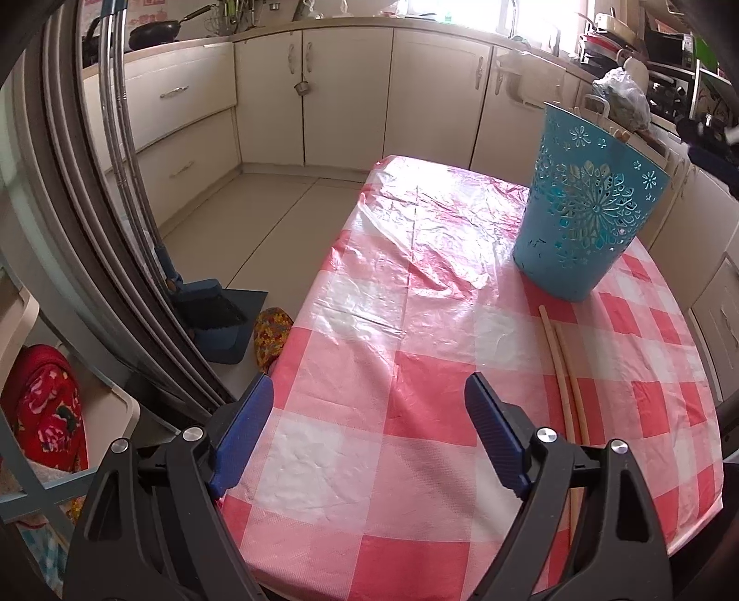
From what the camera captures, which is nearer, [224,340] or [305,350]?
[305,350]

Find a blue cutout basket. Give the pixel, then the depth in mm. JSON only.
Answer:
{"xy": [587, 208], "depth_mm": 160}

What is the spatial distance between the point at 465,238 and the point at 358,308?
14.7cm

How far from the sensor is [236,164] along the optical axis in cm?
123.5

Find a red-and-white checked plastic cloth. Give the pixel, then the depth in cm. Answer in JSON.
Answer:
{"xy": [350, 462], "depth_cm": 12.9}

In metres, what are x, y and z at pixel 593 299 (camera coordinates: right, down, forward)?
(0.238, -0.001, 0.231)

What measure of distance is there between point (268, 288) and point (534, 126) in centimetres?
114.5

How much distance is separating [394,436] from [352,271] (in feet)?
0.430

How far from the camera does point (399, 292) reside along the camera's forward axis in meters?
0.216

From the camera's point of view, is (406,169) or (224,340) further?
(224,340)

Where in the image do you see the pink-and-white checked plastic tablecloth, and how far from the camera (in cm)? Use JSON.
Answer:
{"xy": [369, 485], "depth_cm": 12.1}

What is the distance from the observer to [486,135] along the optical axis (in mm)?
919

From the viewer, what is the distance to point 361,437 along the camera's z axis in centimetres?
13.9

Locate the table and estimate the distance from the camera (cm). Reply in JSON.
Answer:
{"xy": [415, 370], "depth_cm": 17.1}

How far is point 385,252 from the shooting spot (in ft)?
0.807

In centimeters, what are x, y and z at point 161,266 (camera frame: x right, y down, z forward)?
(-39.2, -6.4, 43.5)

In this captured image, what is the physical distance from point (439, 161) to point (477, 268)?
3.327 feet

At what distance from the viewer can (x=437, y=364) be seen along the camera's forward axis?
0.574 ft

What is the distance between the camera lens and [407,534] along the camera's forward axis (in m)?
0.103

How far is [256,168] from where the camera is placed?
128.7 centimetres

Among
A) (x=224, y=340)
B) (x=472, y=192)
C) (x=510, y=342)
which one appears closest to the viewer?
(x=510, y=342)
